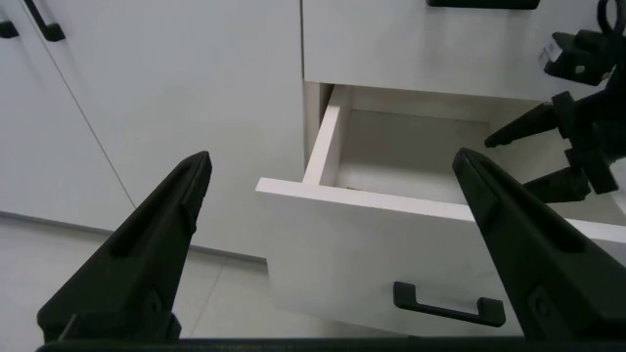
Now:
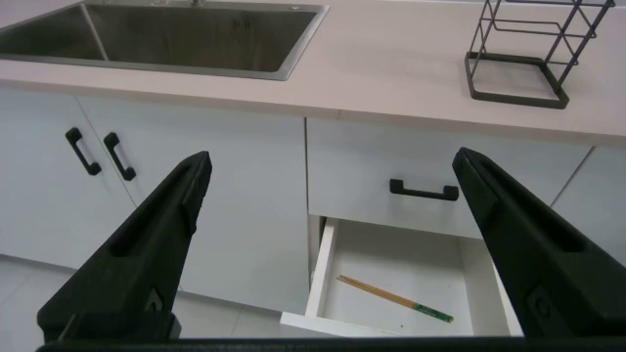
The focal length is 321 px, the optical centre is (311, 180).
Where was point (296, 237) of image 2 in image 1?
[288, 124]
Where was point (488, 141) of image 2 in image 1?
out of view
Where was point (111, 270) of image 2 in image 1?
on the gripper
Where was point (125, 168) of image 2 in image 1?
[48, 24]
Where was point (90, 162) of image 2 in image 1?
[2, 22]
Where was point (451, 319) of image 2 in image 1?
hidden
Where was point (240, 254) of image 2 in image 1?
[215, 167]
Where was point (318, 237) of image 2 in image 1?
[317, 123]
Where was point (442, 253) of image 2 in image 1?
hidden
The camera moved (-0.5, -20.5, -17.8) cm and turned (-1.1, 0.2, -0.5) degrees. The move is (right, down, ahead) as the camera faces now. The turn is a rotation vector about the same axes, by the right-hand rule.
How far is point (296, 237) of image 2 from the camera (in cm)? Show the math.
Same point in image 1: (288, 124)
Lens distortion: small
Corrected for the turn = (288, 124) rotated by (1.1, -0.2, 0.5) degrees = (287, 117)
Parallax in y = 117 − 237 = -120 px
Pixels from centre = 117 − 180 = -63 px
Depth = (focal length × move down − pixels from centre × move ahead) ÷ parallax = (321 × (-20.5) − (-63) × (-17.8)) ÷ (-120) = (-6580.5 − 1121.4) ÷ (-120) = -7701.9 ÷ (-120) = 64.2 cm
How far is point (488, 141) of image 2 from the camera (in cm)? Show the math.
Same point in image 1: out of view, so can't triangulate
Depth by eye ≈ 42.8 cm
